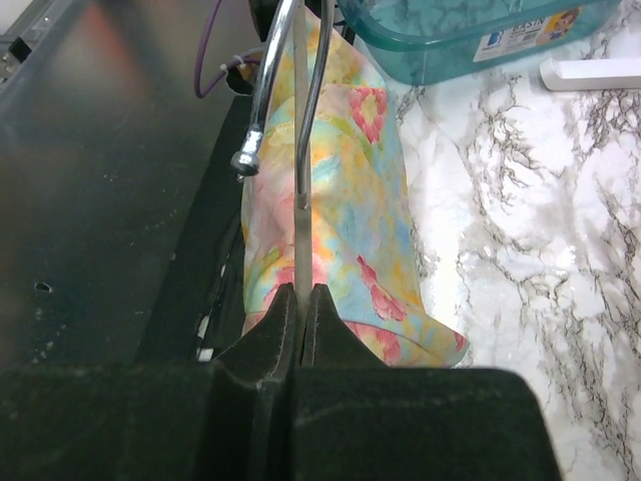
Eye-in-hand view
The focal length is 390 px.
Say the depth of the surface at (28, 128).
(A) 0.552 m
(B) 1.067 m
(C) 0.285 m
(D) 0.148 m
A

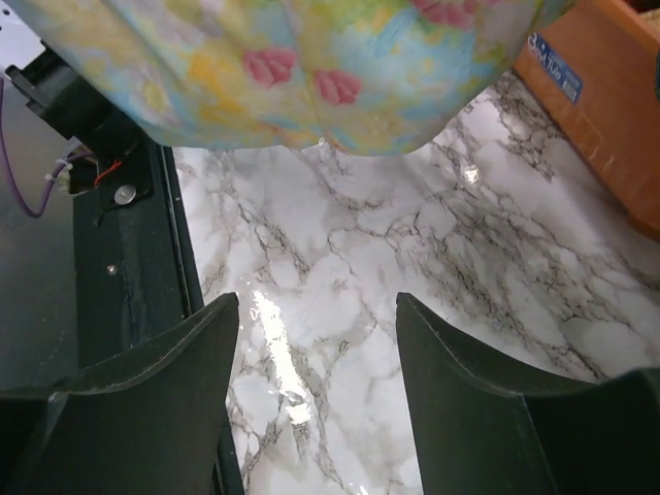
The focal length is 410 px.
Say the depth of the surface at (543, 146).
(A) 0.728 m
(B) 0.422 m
B

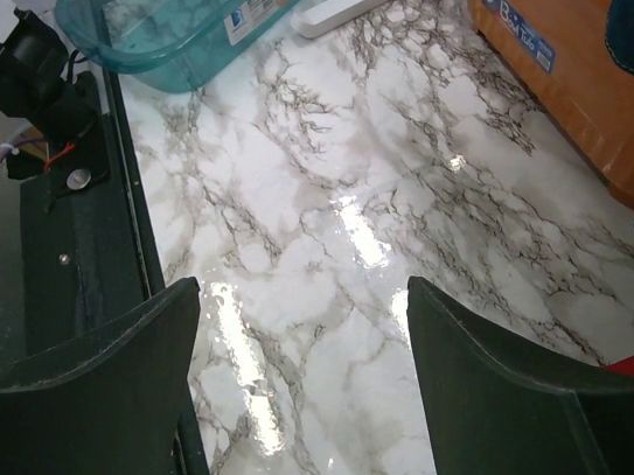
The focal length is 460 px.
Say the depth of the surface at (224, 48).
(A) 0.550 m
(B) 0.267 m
A

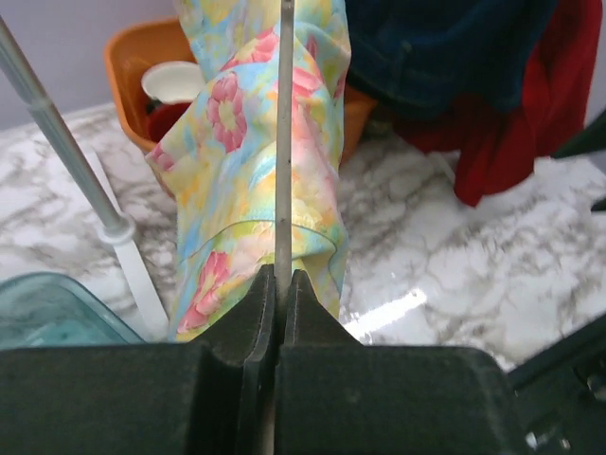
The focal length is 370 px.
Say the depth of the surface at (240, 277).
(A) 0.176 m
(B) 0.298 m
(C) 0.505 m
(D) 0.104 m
A

